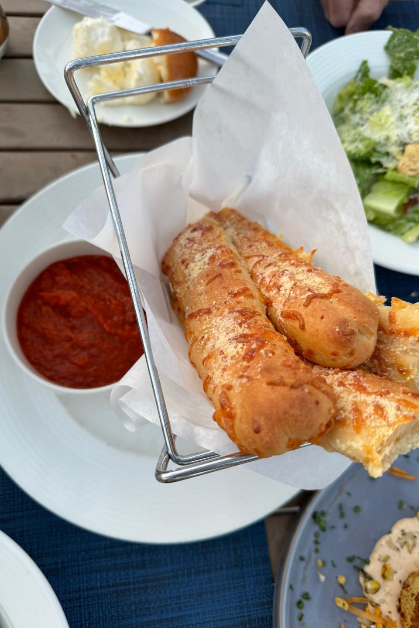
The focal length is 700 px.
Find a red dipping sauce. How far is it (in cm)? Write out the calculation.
Location: (80, 323)
Opposite edges: (72, 257), (87, 387)
Size in the image = √((87 − 72)² + (387 − 257)²) = 131 px
True size ≈ 8.2 cm
Distance = focal length × true size ÷ size in the image = 700 × 8.2 ÷ 131 = 43.8 cm
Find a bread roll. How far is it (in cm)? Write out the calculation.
Location: (243, 349)
Opposite edges: (183, 232), (294, 447)
Size in the image = √((294 − 183)² + (447 − 232)²) = 242 px
True size ≈ 11.4 cm
Distance = focal length × true size ÷ size in the image = 700 × 11.4 ÷ 242 = 33.0 cm
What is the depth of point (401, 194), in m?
0.532
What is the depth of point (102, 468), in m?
0.447
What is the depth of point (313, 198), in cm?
39.0
